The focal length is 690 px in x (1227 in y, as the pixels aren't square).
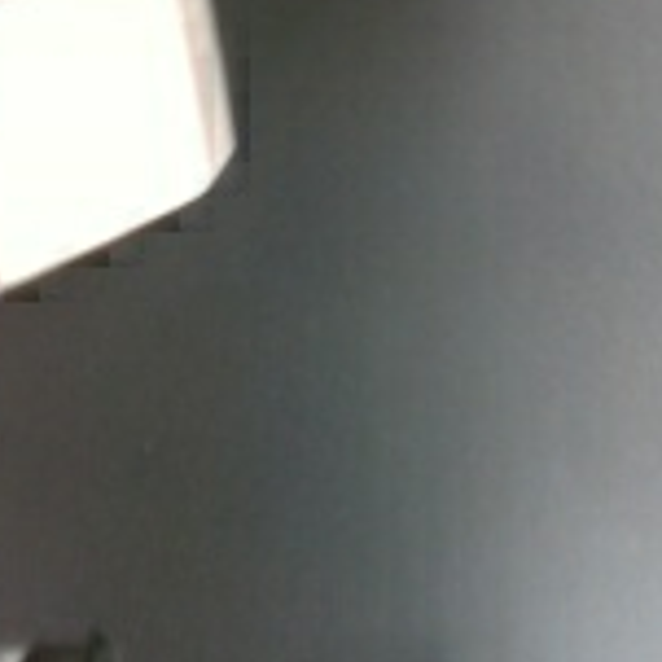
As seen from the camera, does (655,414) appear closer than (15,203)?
No

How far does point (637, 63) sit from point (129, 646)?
0.380ft

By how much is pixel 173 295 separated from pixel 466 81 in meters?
0.059

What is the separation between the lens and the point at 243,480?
13.5 cm

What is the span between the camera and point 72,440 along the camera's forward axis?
0.437ft

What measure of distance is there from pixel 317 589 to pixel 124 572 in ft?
0.123

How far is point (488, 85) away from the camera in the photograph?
12.6 cm

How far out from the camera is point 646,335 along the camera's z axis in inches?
5.22

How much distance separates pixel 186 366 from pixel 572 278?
0.074 metres

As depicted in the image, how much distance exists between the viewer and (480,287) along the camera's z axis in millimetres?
131

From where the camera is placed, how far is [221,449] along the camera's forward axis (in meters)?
0.134

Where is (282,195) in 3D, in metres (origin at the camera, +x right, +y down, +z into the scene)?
(-0.009, -0.014, 0.128)

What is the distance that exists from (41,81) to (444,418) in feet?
0.256

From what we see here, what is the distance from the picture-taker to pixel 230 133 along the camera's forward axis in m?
0.126

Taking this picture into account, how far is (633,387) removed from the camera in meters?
0.134

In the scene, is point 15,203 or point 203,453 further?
point 203,453

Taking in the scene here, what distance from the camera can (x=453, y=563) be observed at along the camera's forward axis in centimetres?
13.8

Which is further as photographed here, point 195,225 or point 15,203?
point 195,225

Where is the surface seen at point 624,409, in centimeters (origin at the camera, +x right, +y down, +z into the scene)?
(5.8, 0.9, 13.5)

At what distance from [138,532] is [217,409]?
2.1cm

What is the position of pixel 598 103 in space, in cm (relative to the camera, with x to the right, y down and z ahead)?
(5.0, -2.4, 12.7)
